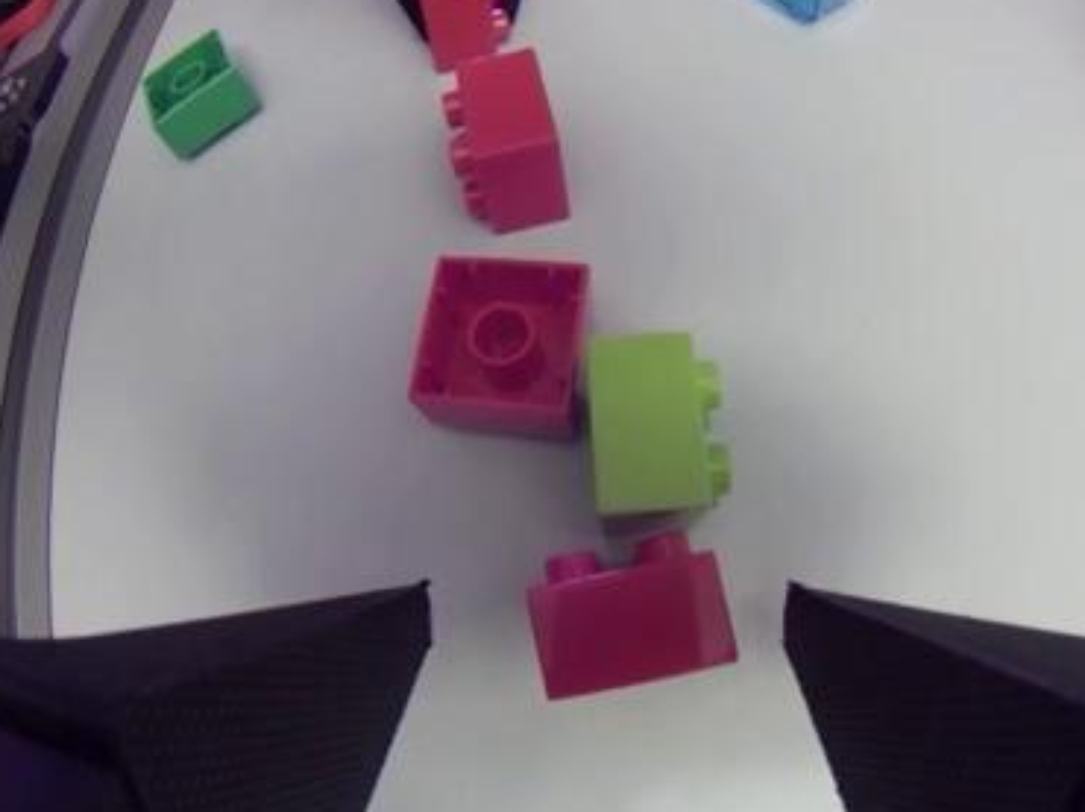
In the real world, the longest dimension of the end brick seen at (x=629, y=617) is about 32 mm.
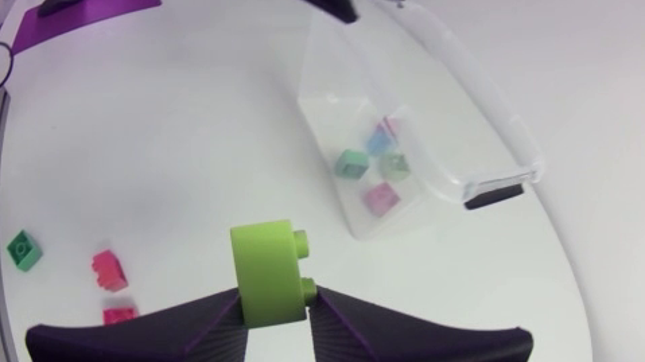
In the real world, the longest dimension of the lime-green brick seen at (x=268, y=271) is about 33 mm.
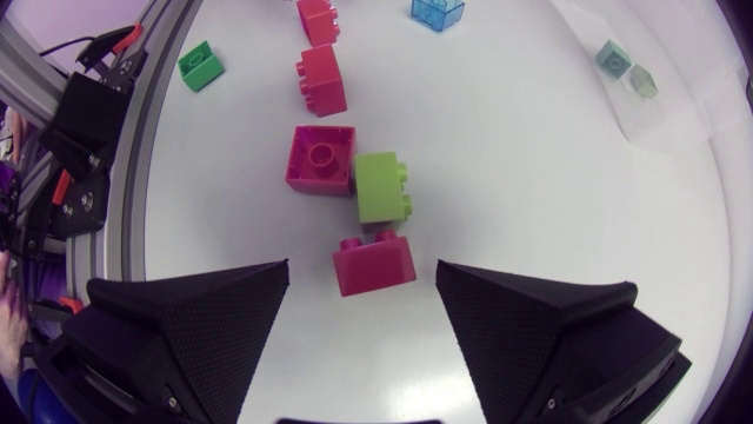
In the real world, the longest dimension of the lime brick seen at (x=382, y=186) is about 32 mm.
